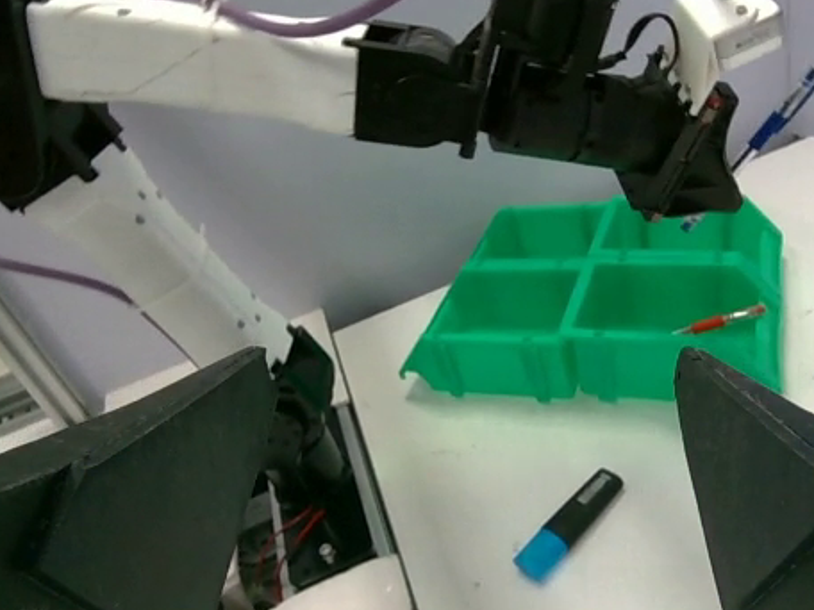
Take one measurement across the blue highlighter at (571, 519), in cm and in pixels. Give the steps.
Real size: about 10.2 cm
Edges: (525, 574), (611, 473)
Size in pixels = sqrt((611 - 525)^2 + (574 - 473)^2) = 133 px
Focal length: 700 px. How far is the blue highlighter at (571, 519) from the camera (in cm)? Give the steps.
Distance = focal length * real size / size in pixels = 700 * 10.2 / 133 = 53.7 cm
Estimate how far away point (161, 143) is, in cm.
71.7
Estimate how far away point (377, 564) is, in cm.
53.1
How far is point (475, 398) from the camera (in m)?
0.674
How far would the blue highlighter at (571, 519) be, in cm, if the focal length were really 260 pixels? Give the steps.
Distance = focal length * real size / size in pixels = 260 * 10.2 / 133 = 19.9 cm
